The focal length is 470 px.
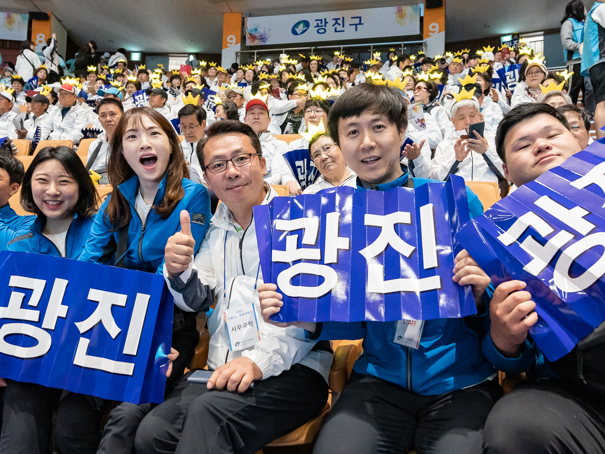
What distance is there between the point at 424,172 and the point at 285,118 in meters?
3.23

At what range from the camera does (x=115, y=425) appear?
4.39 ft

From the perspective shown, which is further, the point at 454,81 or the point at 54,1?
the point at 54,1

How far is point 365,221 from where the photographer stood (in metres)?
1.23

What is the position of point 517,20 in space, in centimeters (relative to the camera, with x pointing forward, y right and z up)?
(1302, 605, 576)

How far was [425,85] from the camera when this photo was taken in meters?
5.82

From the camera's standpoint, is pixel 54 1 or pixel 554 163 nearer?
pixel 554 163

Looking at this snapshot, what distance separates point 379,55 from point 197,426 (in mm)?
12917

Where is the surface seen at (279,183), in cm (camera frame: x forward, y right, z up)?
(359, -17, 33)

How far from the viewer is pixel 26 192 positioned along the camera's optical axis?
1.90 metres

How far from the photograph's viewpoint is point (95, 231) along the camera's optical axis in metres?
1.80

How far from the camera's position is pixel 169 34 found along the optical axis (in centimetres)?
1493

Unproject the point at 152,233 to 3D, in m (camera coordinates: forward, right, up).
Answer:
(1.73, -0.55, -0.03)

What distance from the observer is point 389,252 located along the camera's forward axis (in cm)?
117

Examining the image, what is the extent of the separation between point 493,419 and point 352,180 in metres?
1.55

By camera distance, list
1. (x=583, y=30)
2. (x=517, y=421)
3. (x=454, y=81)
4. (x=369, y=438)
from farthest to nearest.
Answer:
(x=454, y=81)
(x=583, y=30)
(x=369, y=438)
(x=517, y=421)

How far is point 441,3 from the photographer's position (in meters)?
11.8

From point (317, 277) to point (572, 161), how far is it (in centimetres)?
68

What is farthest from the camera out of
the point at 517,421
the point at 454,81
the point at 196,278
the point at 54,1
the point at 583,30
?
the point at 54,1

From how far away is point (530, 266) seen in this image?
3.23 ft

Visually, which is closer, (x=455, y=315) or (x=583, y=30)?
(x=455, y=315)

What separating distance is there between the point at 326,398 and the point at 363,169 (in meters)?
0.71

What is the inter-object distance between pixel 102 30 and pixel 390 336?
16427mm
